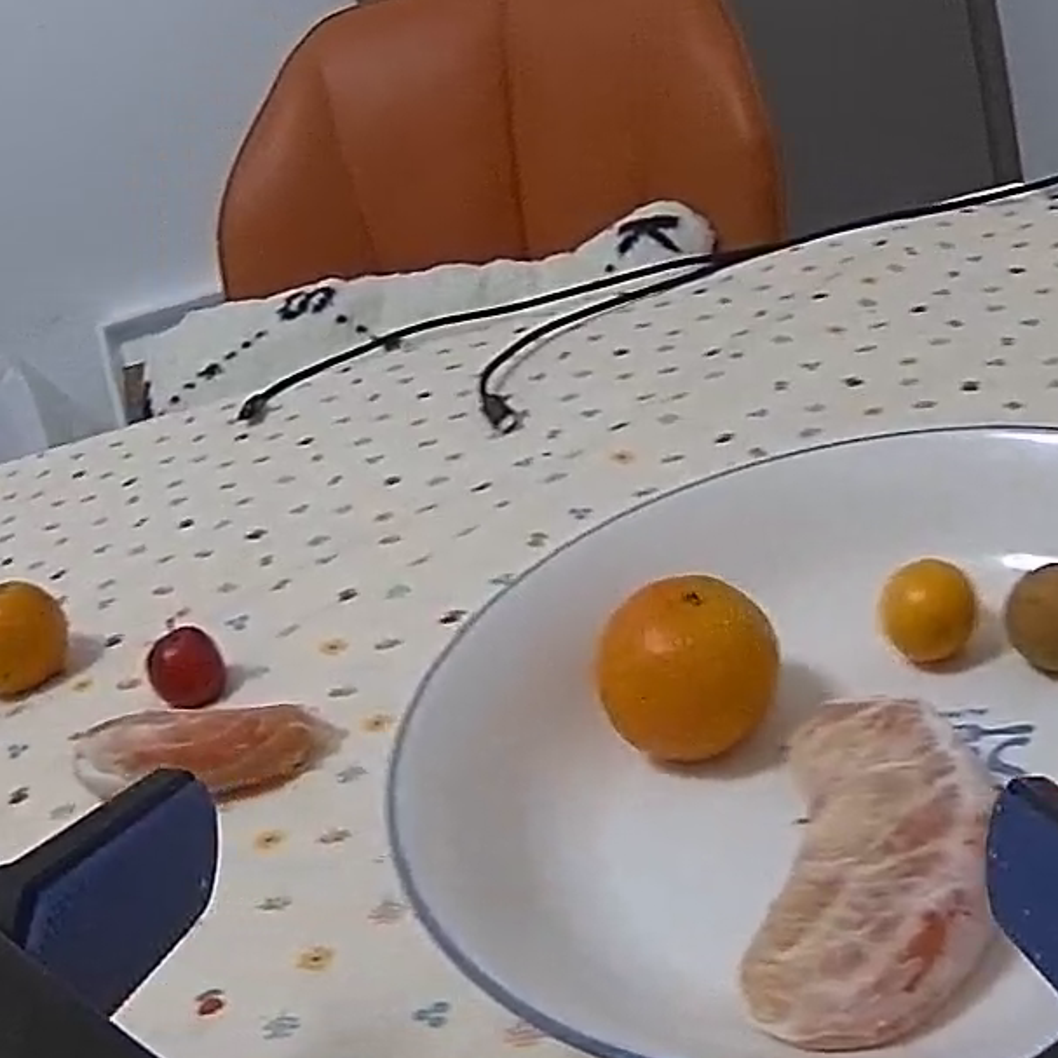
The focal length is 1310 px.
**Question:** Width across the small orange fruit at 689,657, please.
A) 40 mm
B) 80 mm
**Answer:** A

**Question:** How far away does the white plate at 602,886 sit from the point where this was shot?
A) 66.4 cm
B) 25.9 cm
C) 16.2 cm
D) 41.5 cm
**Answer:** B

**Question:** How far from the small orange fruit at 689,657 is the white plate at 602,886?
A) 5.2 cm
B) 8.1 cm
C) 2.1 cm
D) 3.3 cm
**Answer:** A

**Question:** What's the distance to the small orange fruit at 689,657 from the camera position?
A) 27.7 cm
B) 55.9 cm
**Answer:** A

